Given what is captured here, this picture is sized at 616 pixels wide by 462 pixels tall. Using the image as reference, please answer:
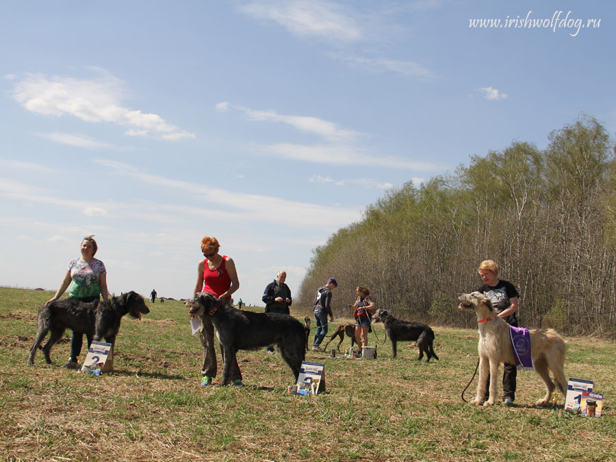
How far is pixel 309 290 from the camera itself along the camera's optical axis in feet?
194

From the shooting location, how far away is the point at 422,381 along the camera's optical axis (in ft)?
28.0

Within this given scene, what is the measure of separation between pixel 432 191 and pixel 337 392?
3226 centimetres

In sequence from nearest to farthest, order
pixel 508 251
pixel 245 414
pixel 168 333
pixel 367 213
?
pixel 245 414
pixel 168 333
pixel 508 251
pixel 367 213

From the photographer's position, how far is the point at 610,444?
4.79m

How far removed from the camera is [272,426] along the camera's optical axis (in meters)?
4.85

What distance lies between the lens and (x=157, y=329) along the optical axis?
16578 mm

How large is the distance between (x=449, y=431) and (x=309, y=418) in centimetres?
138

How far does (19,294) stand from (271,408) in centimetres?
3738

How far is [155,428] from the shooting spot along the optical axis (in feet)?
15.1

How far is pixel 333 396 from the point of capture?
6469 mm

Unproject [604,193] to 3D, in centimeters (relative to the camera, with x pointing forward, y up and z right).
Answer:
(2280, 165, 1310)

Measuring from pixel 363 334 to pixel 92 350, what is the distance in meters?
6.91

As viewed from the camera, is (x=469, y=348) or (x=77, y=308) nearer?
(x=77, y=308)

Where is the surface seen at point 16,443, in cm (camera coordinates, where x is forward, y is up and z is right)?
(402, -166, -227)

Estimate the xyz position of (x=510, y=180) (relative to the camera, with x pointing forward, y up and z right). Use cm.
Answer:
(2789, 272, 1099)

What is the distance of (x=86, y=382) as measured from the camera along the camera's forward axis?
655cm

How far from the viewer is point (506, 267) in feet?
89.0

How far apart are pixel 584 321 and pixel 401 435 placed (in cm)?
2188

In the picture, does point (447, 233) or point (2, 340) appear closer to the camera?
point (2, 340)

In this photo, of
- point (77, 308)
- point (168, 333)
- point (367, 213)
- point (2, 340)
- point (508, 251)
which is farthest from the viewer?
point (367, 213)

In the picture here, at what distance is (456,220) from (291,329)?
28861 mm

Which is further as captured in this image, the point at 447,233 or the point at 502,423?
the point at 447,233
